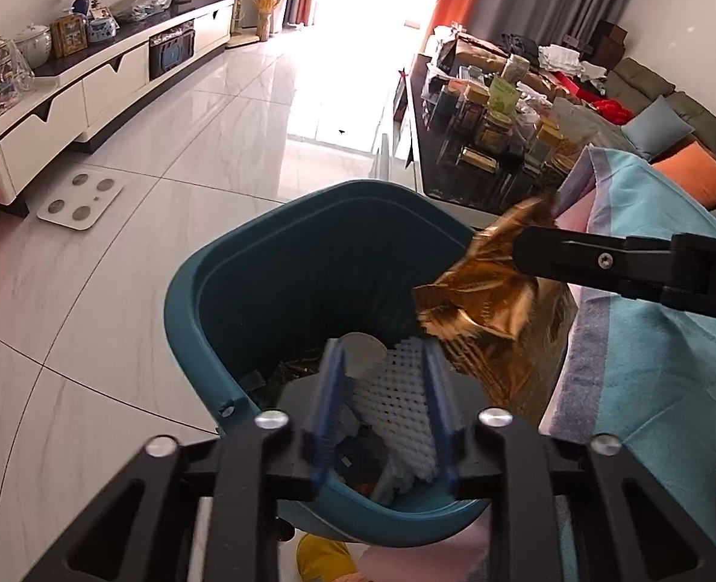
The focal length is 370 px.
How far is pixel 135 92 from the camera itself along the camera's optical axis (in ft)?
4.349

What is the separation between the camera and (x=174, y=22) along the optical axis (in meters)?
1.342

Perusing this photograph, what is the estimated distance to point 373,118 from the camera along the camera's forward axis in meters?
1.841

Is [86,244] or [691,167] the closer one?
[86,244]

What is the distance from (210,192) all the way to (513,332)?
1.253 metres

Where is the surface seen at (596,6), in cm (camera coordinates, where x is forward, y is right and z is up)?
(219.7, 226.2, 266.9)

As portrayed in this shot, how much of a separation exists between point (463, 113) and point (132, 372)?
113.4 cm

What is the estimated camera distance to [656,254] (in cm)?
10.8

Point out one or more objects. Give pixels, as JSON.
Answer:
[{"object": "teal plastic waste bin", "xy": [208, 311]}]

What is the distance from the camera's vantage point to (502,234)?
6.12 inches

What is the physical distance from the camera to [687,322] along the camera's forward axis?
15.7 cm

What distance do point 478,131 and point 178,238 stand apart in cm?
96.0

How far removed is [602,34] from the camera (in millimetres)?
2251

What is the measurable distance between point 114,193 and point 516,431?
4.606ft

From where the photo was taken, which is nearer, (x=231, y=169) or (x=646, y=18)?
(x=231, y=169)

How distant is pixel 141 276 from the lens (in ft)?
3.024

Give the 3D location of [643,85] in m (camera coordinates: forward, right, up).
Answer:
(1.810, 2.102, 1.471)

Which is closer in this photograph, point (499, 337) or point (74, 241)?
point (499, 337)
